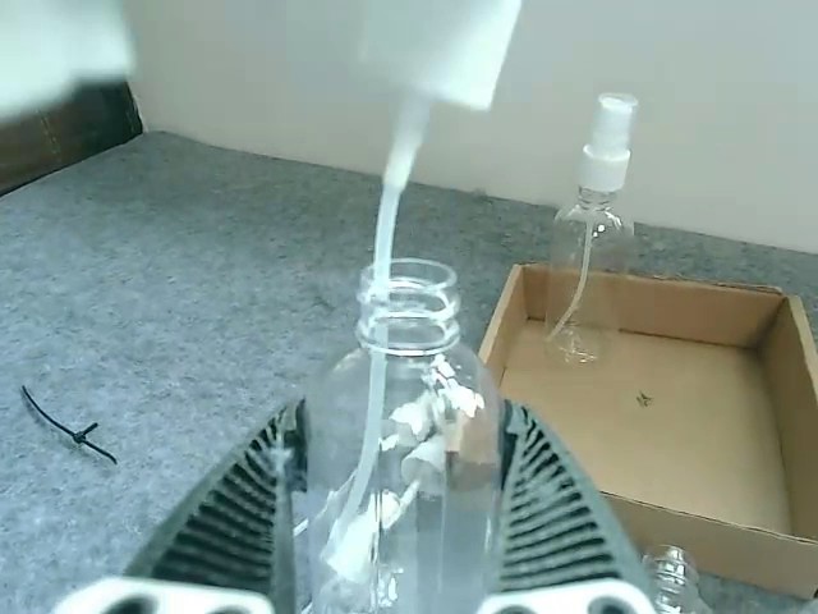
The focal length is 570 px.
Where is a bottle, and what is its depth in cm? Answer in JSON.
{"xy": [592, 237], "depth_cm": 29.5}
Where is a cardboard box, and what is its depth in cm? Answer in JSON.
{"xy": [692, 425], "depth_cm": 29.6}
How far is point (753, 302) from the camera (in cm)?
31.8
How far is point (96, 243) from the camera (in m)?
0.50
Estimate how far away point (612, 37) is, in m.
0.40
